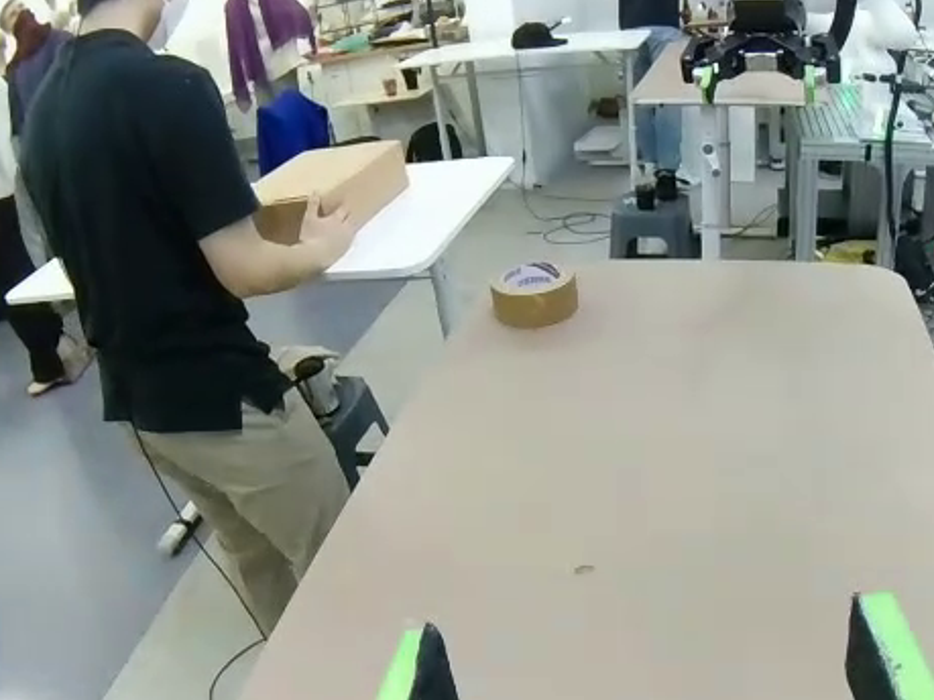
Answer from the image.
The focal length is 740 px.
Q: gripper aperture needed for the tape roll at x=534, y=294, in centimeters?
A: 10.9 centimeters.
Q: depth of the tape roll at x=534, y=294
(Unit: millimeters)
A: 906 millimeters.
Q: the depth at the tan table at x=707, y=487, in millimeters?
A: 660 millimeters.
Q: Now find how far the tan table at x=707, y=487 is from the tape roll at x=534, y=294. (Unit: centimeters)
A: 36.9 centimeters.
